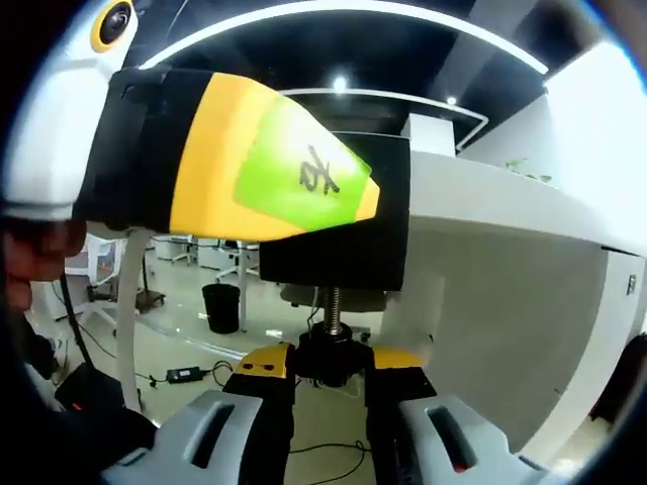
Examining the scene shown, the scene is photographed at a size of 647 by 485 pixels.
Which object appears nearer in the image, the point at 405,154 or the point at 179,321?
the point at 405,154

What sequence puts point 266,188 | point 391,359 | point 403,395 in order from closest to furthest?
point 266,188 < point 403,395 < point 391,359

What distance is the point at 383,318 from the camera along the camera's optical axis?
47.70 inches

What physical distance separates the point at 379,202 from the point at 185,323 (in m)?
1.653

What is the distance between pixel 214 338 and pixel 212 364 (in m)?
0.282

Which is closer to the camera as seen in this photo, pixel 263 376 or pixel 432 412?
pixel 432 412

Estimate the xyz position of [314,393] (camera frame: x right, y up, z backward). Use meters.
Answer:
(-0.081, -0.661, -0.766)

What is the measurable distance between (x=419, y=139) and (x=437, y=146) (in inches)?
12.26

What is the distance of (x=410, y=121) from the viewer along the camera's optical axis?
2.772m

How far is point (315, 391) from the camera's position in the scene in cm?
78.0

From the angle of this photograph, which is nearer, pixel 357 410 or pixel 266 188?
pixel 266 188

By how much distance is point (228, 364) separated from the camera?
0.874 m

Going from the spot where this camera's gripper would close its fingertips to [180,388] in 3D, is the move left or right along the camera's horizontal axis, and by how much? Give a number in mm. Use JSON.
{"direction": "left", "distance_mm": 679}

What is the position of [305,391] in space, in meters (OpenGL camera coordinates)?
(-0.122, -0.658, -0.774)

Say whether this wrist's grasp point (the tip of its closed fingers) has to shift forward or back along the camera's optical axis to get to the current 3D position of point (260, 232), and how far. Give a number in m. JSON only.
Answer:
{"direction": "back", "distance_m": 0.091}

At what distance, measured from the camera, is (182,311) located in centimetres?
133.6

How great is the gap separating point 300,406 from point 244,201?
3.069 feet

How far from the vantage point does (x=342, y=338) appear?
91 millimetres

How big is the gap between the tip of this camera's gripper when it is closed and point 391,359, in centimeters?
4.7

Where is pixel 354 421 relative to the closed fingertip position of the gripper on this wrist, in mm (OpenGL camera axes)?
(69, -632, -475)

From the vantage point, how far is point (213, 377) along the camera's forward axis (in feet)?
2.408

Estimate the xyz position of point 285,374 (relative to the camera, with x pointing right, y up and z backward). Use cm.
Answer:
(-2.0, -5.5, -7.5)

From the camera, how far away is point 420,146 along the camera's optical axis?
2.800m

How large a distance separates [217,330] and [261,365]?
1430 millimetres

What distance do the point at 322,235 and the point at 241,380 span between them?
0.214ft

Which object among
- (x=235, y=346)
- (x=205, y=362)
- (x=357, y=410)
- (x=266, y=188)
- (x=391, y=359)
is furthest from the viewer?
(x=235, y=346)

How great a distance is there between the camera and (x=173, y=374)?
636 mm
